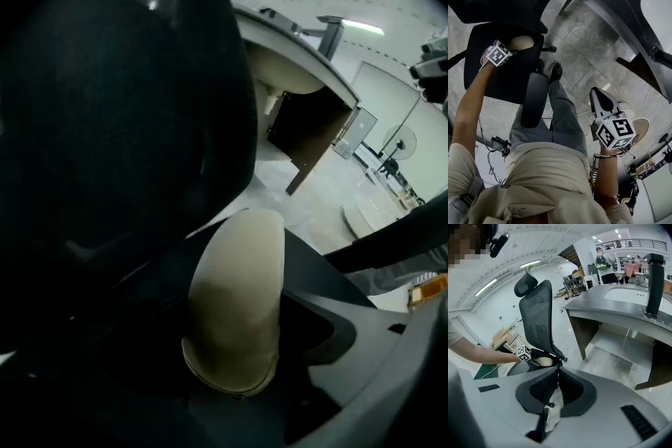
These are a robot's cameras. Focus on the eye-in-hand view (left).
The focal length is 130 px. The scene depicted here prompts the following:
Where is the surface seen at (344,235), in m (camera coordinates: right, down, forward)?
(0.942, 0.083, 0.838)

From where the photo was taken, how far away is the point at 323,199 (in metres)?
1.026

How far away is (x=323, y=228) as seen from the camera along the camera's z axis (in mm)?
835

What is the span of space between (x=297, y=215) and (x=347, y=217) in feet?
1.677

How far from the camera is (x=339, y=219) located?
0.920 metres

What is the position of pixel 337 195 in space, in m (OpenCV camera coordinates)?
(1.169, -0.313, 1.133)

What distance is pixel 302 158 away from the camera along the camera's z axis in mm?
771

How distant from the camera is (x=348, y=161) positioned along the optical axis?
2.006 meters

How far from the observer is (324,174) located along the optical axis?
1331mm

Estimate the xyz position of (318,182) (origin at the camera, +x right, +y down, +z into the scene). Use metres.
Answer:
(0.957, -0.434, 1.175)

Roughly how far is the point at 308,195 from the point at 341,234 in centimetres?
41.6

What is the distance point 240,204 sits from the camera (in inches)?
32.10

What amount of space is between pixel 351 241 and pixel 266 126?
1.111m

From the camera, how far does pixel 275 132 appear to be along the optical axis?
0.868 metres

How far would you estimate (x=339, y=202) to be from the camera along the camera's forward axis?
1056 mm
